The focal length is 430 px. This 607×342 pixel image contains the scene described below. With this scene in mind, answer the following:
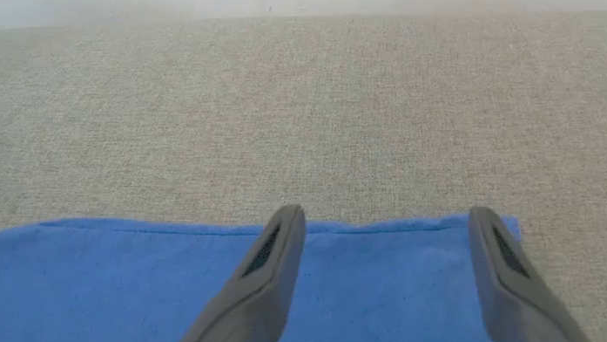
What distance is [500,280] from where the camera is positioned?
0.257 ft

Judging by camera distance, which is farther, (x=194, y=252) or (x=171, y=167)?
(x=171, y=167)

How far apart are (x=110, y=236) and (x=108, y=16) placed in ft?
1.273

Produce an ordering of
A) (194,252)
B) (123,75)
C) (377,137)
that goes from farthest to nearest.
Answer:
(123,75) > (377,137) > (194,252)

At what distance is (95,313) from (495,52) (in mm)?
273

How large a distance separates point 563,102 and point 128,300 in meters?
0.251

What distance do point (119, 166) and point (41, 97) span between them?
10.0 cm

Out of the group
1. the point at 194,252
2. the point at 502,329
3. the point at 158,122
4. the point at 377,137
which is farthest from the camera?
the point at 158,122

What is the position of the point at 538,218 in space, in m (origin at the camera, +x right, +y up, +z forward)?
(0.111, -0.022, 0.187)

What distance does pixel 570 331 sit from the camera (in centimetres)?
6.3

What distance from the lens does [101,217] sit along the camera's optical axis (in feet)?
0.744

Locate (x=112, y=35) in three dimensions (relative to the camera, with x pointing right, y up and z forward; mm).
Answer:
(-144, 104, 371)

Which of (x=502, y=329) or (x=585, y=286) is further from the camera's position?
(x=585, y=286)

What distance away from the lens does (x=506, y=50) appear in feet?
0.919

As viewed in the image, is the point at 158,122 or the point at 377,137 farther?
the point at 158,122

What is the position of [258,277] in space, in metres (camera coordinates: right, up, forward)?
(-0.009, -0.022, 0.089)

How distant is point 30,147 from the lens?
0.897ft

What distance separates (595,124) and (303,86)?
176 millimetres

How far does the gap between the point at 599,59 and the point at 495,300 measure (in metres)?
0.263

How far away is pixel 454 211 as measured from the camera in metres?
0.196

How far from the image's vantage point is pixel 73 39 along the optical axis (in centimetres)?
37.6

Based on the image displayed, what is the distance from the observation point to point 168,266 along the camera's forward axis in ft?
0.660

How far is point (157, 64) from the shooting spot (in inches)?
12.66
